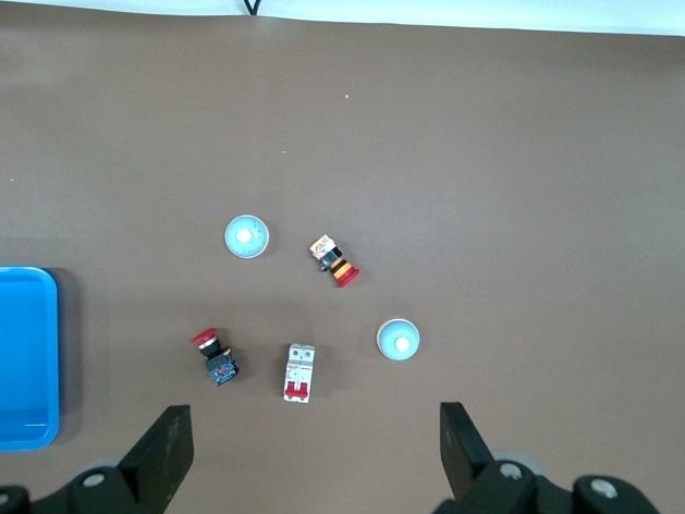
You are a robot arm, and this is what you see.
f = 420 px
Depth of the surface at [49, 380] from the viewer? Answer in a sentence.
The range from the camera to the surface at [49, 380] is 594 millimetres.
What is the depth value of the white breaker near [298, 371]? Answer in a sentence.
The white breaker near [298, 371] appears at a camera distance of 585 millimetres.
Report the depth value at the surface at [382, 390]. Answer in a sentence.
The estimated depth of the surface at [382, 390] from the camera is 646 millimetres.
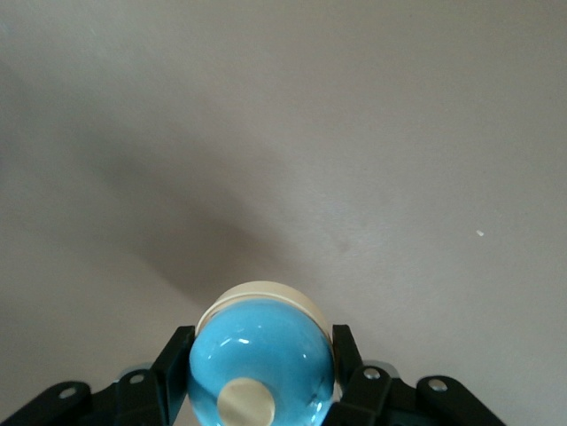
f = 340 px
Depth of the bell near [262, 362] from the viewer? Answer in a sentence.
The range from the camera to the bell near [262, 362] is 117 millimetres.
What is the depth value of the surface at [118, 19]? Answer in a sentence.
The surface at [118, 19] appears at a camera distance of 232 millimetres.
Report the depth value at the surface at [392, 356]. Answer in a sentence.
The estimated depth of the surface at [392, 356] from the camera is 264 millimetres.
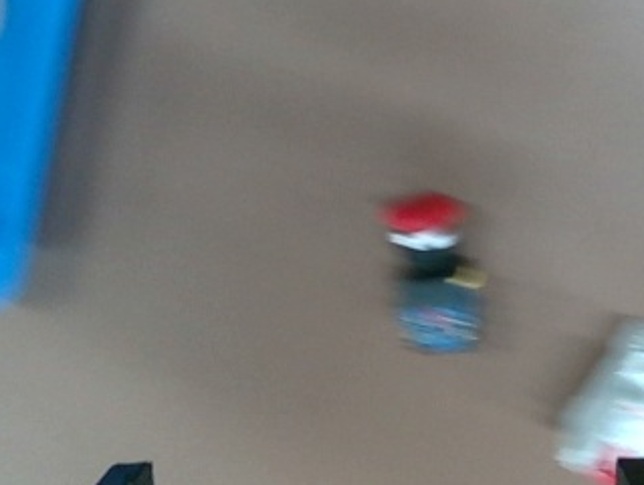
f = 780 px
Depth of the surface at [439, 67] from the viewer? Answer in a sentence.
The range from the camera to the surface at [439, 67] is 389 millimetres.
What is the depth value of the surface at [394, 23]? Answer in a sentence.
The surface at [394, 23] appears at a camera distance of 389 millimetres.
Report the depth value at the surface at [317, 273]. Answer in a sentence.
The estimated depth of the surface at [317, 273] from the camera is 450 millimetres.
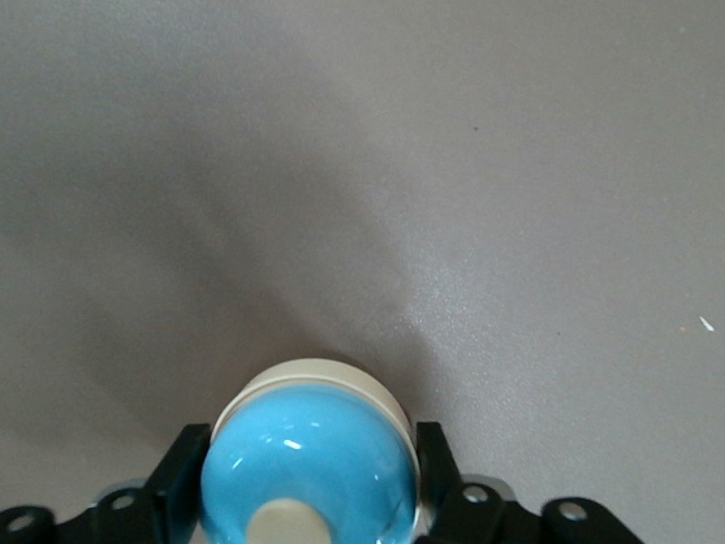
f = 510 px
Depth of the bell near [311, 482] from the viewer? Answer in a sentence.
The range from the camera to the bell near [311, 482] is 118 millimetres.
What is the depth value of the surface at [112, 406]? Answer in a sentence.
The surface at [112, 406] appears at a camera distance of 153 millimetres.
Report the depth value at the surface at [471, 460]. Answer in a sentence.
The estimated depth of the surface at [471, 460] from the camera is 165 millimetres.
